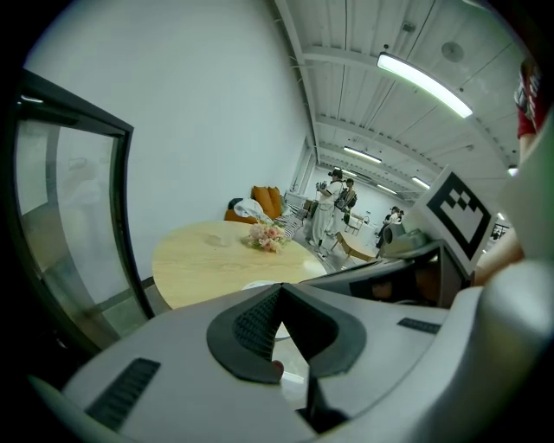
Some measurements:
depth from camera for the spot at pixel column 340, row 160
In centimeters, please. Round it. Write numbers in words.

four hundred forty centimetres

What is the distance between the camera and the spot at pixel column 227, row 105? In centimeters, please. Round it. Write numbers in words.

eighty-two centimetres

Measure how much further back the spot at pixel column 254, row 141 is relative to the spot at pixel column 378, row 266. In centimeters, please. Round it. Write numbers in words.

one hundred twenty-eight centimetres

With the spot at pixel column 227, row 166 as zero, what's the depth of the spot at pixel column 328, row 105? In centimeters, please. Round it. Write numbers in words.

one hundred eighteen centimetres

